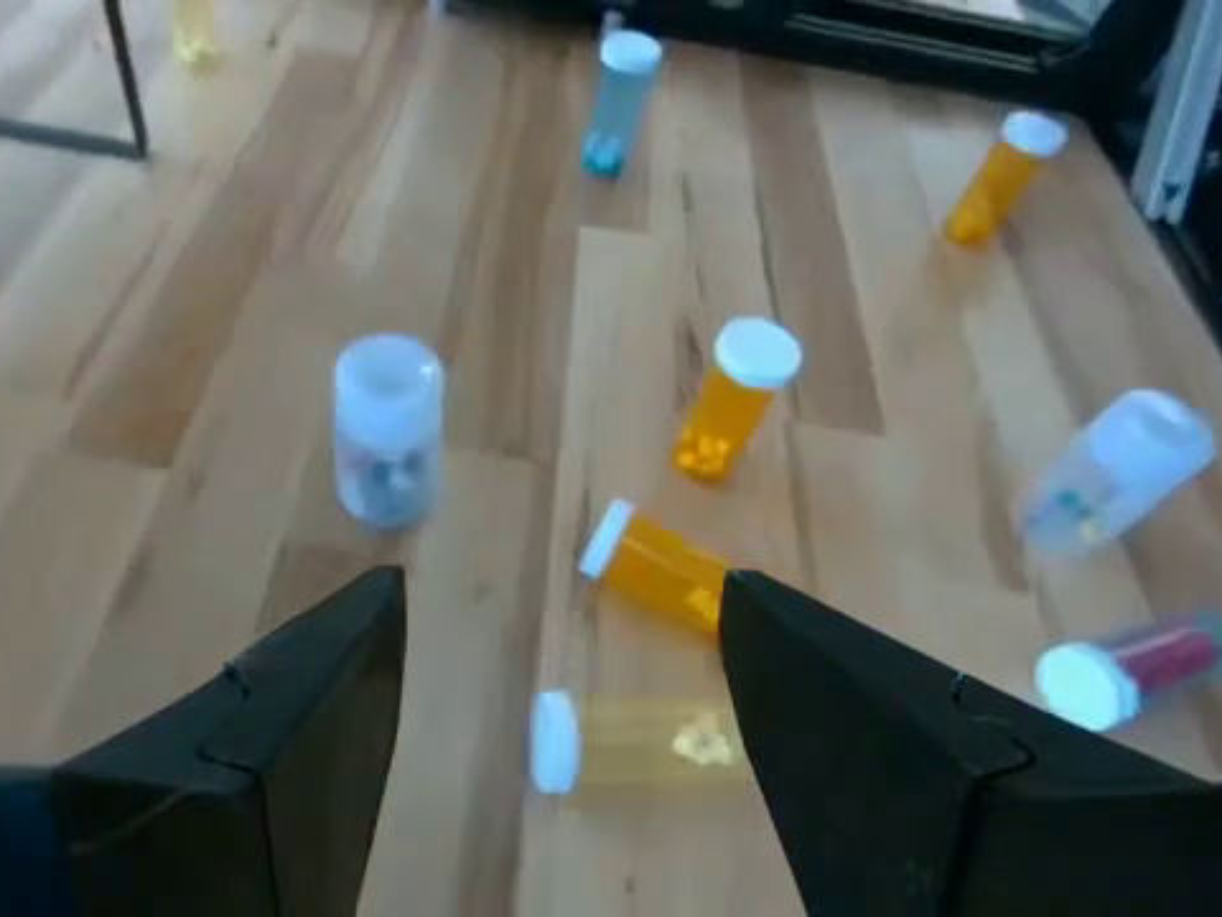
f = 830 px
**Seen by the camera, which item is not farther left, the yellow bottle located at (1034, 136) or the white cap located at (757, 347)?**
the yellow bottle

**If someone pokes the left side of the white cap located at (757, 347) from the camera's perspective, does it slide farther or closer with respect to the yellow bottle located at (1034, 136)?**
closer

